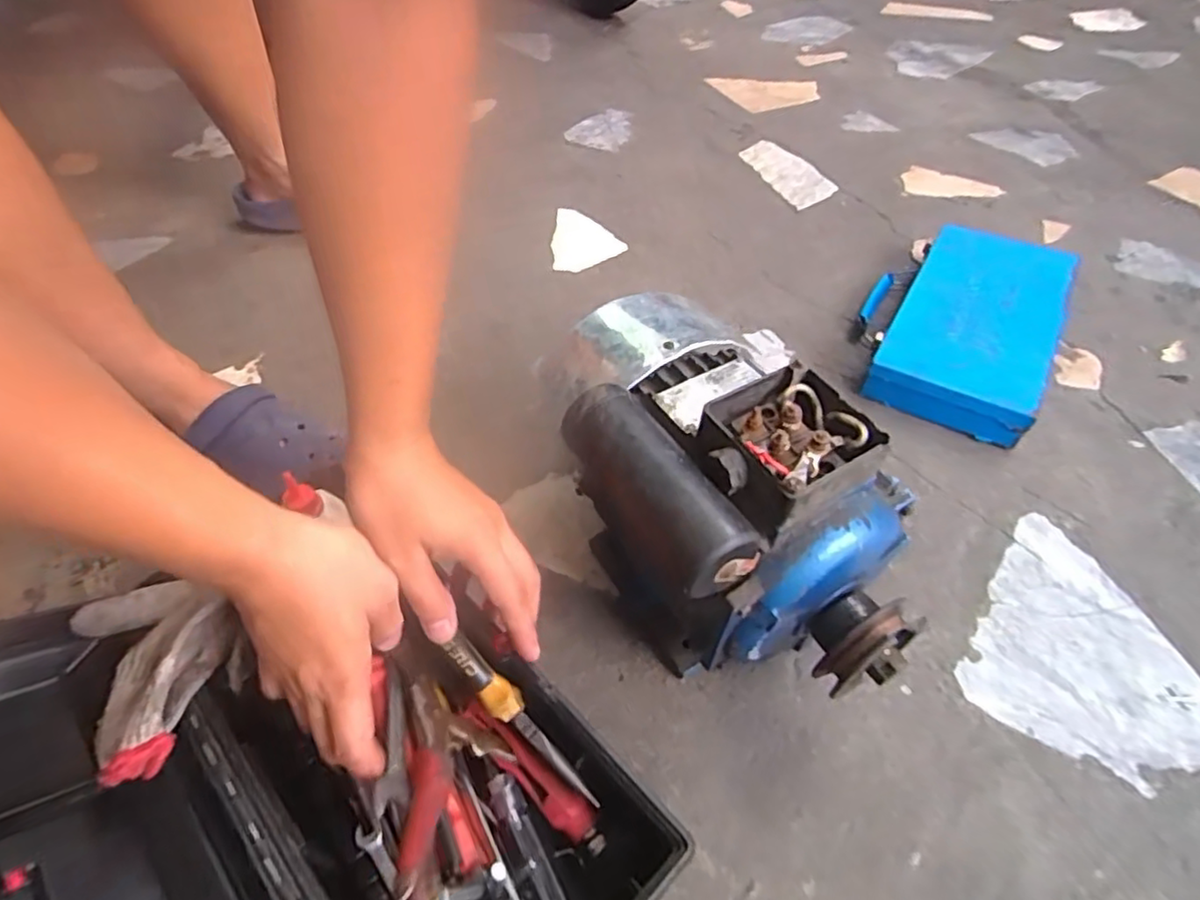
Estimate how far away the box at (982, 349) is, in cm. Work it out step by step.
Opposite edges: (1009, 238), (939, 426)
Real size ≈ 22.4 cm
Size in the image = sqrt((1009 - 939)^2 + (426 - 238)^2) = 201 px
Focal length ≈ 640 px
Depth = focal length * real size / size in the image = 640 * 22.4 / 201 = 71.3 cm
